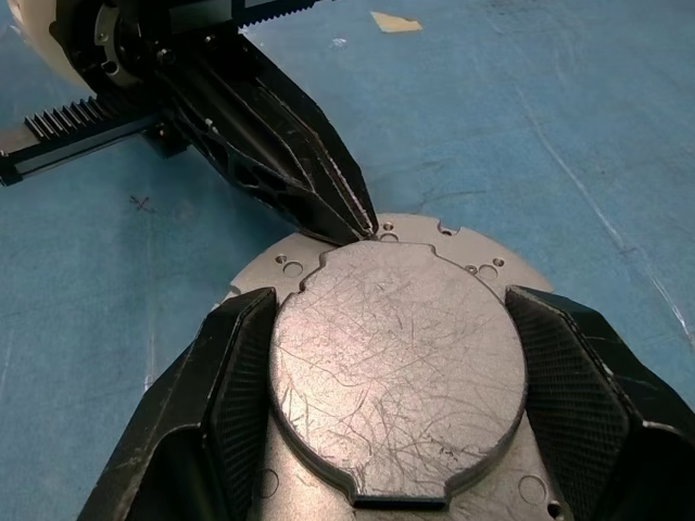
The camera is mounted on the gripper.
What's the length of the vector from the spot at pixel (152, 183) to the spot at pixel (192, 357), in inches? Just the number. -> 5.3
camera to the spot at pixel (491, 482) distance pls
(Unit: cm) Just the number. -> 7.4
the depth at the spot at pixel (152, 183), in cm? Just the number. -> 18.3
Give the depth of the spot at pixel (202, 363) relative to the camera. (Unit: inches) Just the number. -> 2.8
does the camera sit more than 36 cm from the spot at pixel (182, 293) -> no
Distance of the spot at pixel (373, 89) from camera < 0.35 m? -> yes
